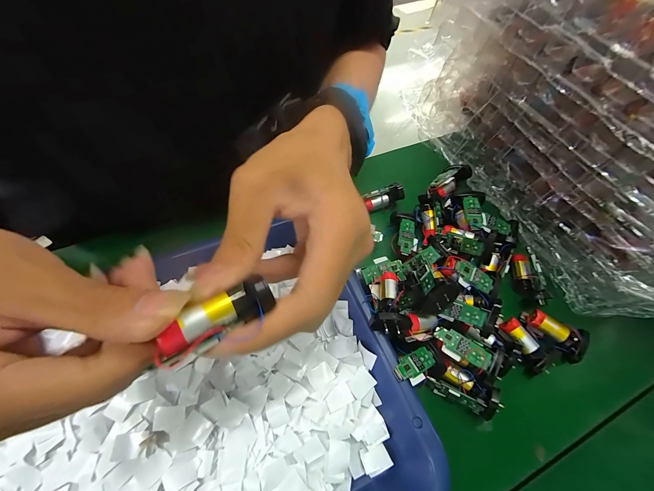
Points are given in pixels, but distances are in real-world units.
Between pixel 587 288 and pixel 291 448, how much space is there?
11.66 inches

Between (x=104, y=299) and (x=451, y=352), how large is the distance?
22.6 centimetres

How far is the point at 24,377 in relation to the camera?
0.283 ft

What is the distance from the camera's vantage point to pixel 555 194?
26.3cm

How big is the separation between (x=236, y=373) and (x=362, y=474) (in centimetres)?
11.8

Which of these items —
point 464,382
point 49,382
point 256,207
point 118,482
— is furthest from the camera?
point 464,382

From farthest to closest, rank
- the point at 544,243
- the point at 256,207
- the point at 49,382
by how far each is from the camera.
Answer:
the point at 544,243 → the point at 256,207 → the point at 49,382

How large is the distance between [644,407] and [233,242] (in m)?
0.707

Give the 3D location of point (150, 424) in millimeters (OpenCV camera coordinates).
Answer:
(-122, 124, 194)

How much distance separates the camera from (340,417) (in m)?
0.209

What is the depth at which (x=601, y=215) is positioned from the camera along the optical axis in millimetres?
236

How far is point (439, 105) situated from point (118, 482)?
475 millimetres

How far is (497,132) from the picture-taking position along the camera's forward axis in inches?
11.90

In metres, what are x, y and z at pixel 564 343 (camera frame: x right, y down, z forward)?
(0.210, 0.087, 0.248)

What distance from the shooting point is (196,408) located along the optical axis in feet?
0.671

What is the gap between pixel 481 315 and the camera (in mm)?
216

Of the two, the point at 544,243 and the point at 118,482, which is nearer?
the point at 118,482

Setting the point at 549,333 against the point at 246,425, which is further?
the point at 549,333

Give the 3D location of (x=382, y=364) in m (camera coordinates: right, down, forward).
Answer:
(0.043, 0.091, 0.216)

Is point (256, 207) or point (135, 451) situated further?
point (135, 451)

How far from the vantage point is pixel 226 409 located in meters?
0.206

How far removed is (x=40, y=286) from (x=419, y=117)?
17.23 inches

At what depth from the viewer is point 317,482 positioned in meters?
0.192
